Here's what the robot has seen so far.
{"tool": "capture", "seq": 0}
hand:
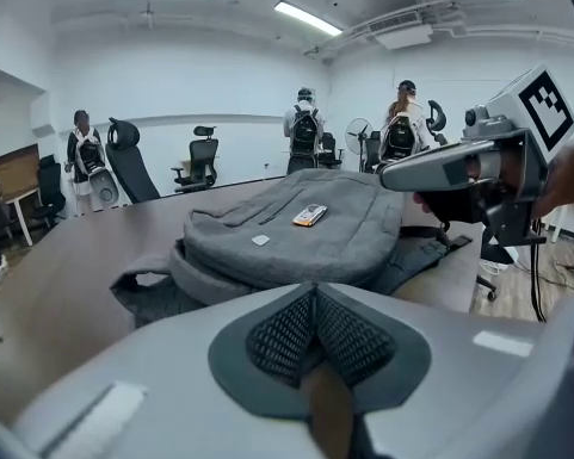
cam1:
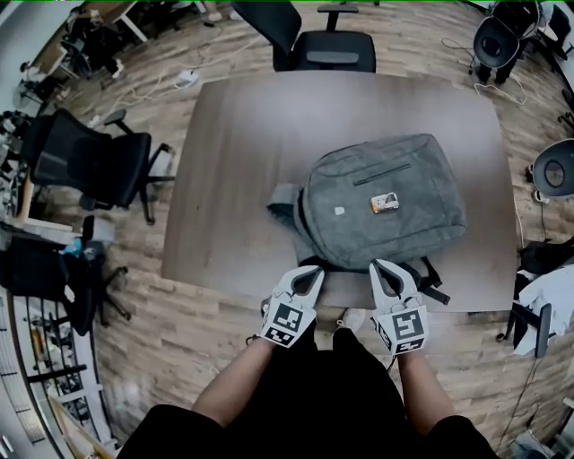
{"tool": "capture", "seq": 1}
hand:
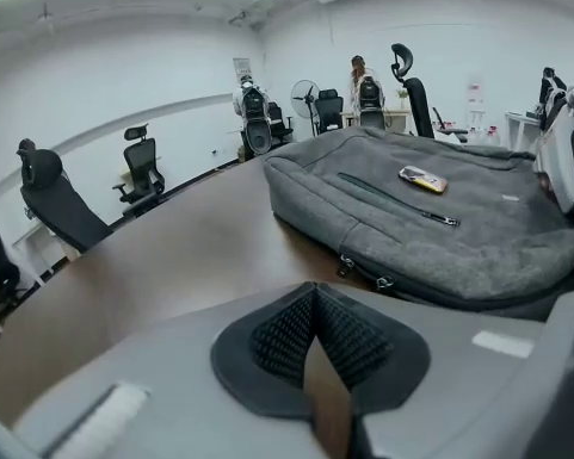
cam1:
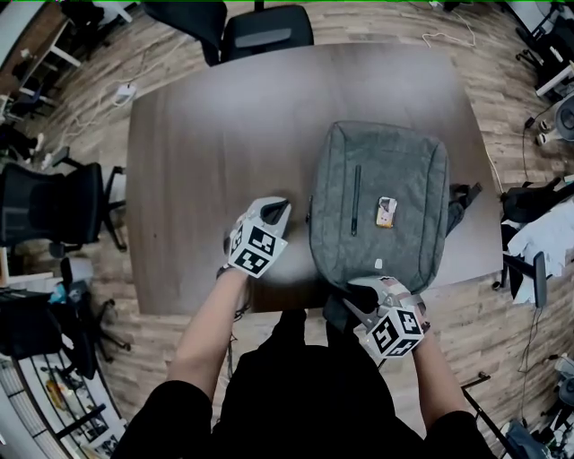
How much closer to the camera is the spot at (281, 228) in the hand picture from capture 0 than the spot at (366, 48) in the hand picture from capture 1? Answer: 159 cm
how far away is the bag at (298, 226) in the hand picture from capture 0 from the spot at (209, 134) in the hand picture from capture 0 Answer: approximately 251 cm
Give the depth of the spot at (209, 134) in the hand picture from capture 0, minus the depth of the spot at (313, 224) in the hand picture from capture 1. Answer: 198 cm
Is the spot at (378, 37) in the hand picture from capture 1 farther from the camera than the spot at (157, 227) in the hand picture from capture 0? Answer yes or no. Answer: yes
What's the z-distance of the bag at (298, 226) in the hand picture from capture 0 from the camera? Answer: approximately 31 cm
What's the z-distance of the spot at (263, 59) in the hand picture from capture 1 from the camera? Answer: approximately 302 cm
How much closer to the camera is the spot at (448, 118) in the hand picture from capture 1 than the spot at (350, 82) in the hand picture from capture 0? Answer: 124 cm
